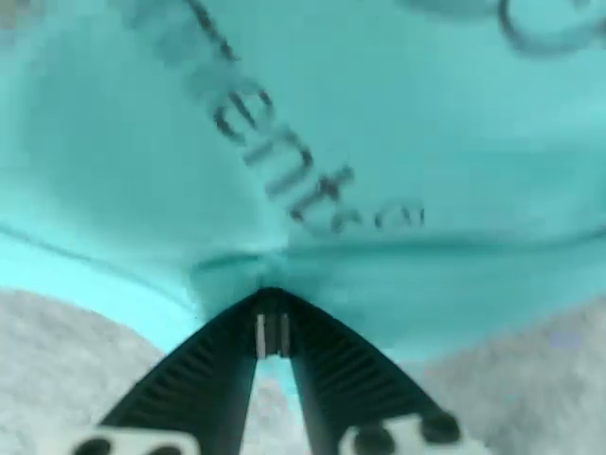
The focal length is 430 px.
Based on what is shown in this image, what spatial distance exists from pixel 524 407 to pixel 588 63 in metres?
0.140

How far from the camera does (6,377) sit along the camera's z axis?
0.134 m

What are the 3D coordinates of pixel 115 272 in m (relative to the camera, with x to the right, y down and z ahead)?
(-0.049, 0.012, 0.114)

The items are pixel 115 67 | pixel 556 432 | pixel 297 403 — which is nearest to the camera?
pixel 115 67

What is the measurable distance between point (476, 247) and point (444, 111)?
43mm

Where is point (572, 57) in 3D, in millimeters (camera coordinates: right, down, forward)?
(63, -40, 100)

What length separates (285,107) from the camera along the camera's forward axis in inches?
3.85

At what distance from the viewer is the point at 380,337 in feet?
0.451

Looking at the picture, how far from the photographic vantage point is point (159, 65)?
0.092 m

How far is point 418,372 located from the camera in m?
0.160

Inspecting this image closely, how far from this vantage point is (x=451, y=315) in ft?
0.468

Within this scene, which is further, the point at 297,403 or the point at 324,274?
the point at 297,403

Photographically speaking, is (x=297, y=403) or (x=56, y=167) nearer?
(x=56, y=167)

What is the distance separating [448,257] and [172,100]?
8.5cm

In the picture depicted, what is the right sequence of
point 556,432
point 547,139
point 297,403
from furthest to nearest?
point 556,432 → point 297,403 → point 547,139

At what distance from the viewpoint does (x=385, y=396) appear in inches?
3.50

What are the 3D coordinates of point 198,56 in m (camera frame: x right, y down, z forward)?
(-0.022, -0.037, 0.092)

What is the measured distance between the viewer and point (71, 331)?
0.417ft

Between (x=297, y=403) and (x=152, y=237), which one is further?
(x=297, y=403)

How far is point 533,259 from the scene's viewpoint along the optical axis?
0.135 m

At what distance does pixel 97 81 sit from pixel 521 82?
0.096m
